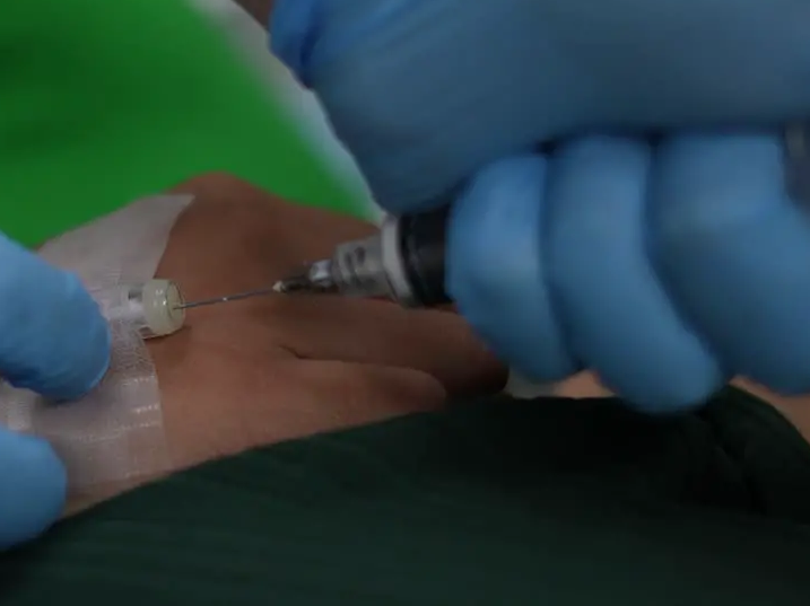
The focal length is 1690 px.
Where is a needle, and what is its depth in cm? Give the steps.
Location: (229, 297)
Edges: (180, 307), (278, 290)
Apparent size = sqrt((278 - 180)^2 + (307 - 290)^2) = 99 px
Real size: about 2.5 cm
Depth = focal length * real size / apparent size = 1690 * 2.5 / 99 = 42.7 cm
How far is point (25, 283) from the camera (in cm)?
35.1
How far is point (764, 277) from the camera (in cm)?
33.3
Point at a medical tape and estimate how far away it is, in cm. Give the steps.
Location: (129, 383)
Edges: (77, 498), (138, 200)
Apparent size = sqrt((138 - 77)^2 + (498 - 200)^2) = 304 px
Real size: about 7.0 cm
Depth = focal length * real size / apparent size = 1690 * 7.0 / 304 = 38.9 cm
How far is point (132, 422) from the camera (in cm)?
38.6
